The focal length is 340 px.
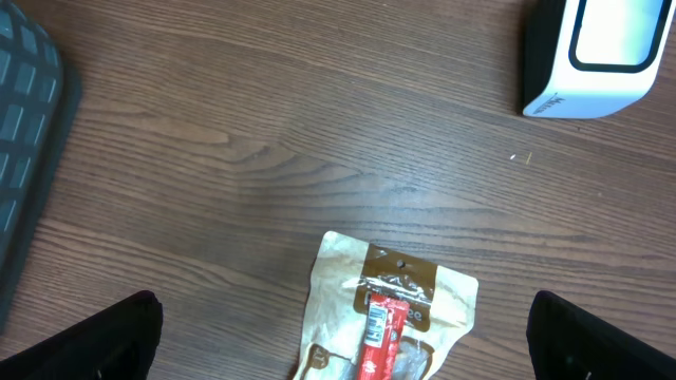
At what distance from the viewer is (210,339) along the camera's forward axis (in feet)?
1.06

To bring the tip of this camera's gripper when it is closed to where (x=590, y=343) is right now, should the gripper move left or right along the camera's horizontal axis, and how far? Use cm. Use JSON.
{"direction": "right", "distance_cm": 5.1}

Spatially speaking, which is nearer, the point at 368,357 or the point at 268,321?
the point at 368,357

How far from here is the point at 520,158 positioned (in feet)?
1.11

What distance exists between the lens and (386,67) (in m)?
0.34

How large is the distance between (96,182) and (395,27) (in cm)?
32.9

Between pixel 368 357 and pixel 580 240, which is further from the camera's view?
pixel 580 240

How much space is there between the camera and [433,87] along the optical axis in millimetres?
338

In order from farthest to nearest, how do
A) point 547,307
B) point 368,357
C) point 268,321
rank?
1. point 268,321
2. point 368,357
3. point 547,307

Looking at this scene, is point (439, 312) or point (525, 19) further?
point (525, 19)

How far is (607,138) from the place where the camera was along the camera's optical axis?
340mm

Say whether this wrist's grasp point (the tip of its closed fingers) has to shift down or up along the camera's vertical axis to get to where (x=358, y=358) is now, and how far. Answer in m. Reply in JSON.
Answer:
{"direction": "down", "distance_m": 0.112}

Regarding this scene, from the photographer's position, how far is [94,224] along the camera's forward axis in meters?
0.33

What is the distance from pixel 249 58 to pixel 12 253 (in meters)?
0.29

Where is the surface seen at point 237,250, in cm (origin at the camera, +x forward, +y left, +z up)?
(32.8, 9.9, -5.7)

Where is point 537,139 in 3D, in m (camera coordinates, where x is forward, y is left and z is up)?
(0.338, -0.195, 0.051)

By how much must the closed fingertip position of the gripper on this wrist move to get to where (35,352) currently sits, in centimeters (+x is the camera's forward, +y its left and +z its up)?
(-3.4, 5.4, 0.5)

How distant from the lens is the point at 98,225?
1.073 feet

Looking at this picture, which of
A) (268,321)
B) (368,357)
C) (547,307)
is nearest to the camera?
(547,307)

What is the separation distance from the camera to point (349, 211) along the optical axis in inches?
13.05

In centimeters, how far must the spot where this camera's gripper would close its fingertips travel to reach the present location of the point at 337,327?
22.8

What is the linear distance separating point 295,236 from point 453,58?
236 millimetres

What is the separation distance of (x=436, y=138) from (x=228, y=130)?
20.3cm

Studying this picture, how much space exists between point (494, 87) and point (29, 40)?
0.41 metres

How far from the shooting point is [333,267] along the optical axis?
32.1 cm

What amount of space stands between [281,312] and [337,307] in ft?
0.19

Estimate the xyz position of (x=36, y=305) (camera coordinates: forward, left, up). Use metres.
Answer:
(0.324, 0.290, -0.109)
